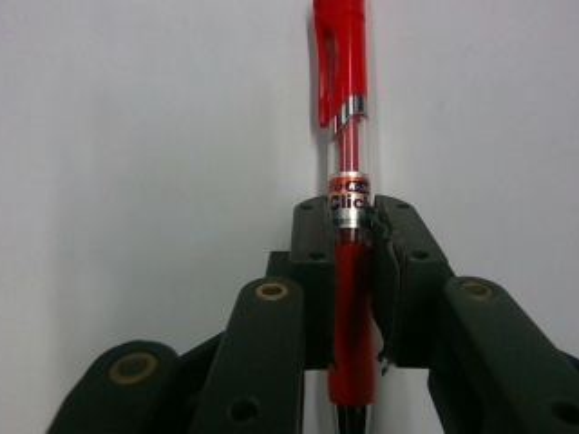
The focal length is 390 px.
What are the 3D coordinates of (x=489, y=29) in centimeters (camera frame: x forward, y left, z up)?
(12.1, -6.4, 6.0)

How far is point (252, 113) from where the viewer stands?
0.406ft

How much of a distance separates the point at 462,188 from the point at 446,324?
0.192 feet

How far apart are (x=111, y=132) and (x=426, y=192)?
0.099 meters

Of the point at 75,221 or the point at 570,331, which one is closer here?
the point at 570,331

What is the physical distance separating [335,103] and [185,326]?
0.074m

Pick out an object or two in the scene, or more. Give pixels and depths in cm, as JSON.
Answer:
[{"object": "red pen", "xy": [350, 272], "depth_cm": 9.1}]

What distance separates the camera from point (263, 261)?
11.5 cm

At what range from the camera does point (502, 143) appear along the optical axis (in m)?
0.113

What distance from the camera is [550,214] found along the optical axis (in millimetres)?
108

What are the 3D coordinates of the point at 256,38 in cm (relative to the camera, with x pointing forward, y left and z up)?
(12.9, 1.1, 5.8)

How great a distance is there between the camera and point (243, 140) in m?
0.122

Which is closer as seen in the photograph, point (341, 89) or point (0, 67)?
point (341, 89)

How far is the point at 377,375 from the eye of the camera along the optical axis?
9.2 cm

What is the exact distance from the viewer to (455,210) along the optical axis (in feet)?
0.365

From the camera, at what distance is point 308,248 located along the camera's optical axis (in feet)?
0.256

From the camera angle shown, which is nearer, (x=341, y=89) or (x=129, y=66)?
(x=341, y=89)

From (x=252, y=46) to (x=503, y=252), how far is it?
0.100 meters
